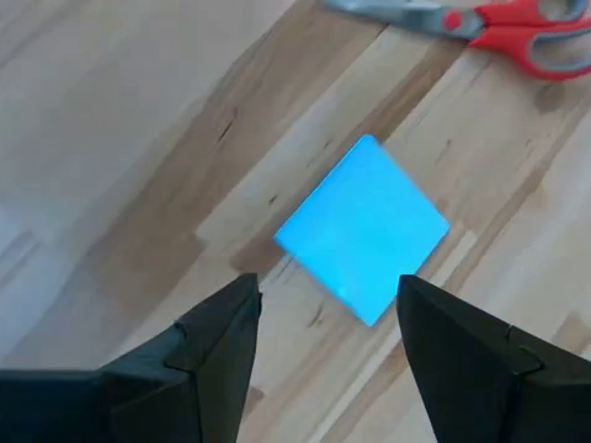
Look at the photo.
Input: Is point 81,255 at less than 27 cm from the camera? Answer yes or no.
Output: yes
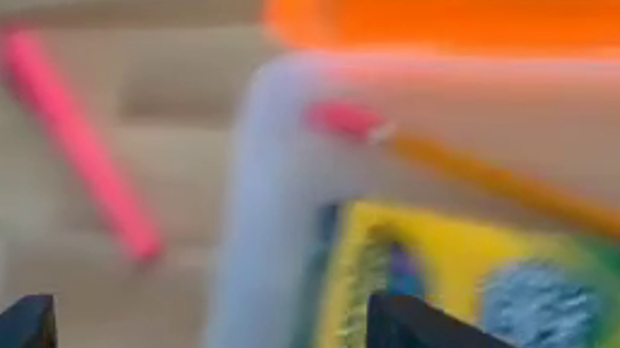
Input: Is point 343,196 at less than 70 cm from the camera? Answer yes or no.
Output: yes
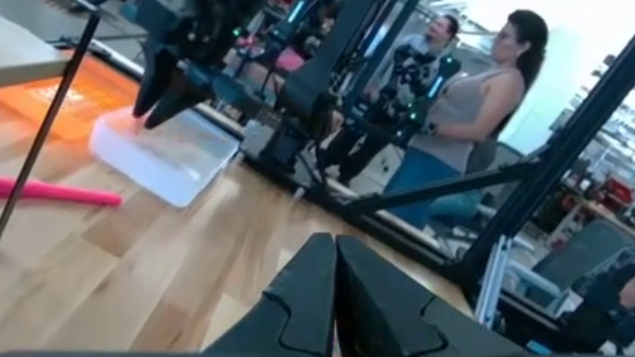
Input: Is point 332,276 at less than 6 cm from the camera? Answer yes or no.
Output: no
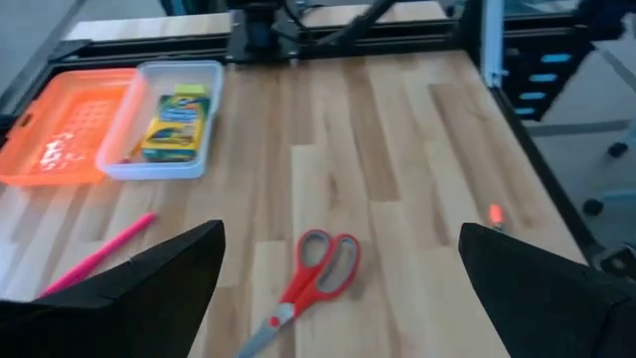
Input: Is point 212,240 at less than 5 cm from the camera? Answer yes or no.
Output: no
